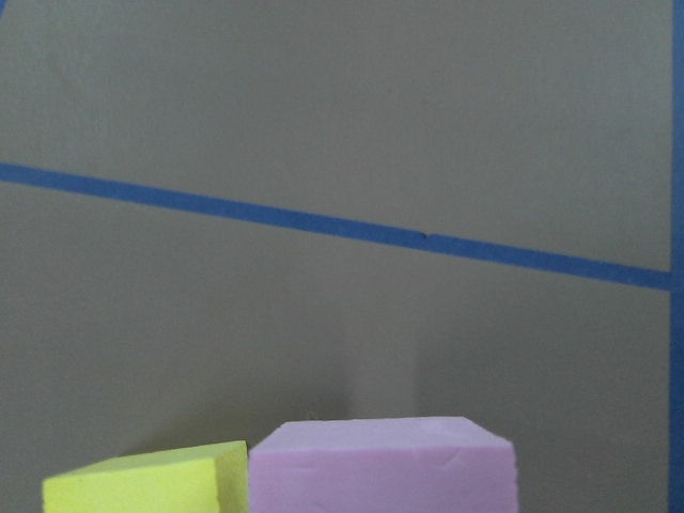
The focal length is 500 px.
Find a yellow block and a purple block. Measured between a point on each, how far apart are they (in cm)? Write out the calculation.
Yellow block: at (190, 480), depth ≈ 17.6 cm
Purple block: at (423, 464), depth ≈ 12.7 cm
Gap in the image plane ≈ 7.9 cm
Depth gap = 17.6 − 12.7 = 4.9 cm
Distance = √(gap in the image plane² + depth gap²) = √(7.9² + 4.9²) = 9.3 cm
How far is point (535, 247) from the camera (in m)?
0.259
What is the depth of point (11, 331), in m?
0.247
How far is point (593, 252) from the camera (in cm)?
25.9
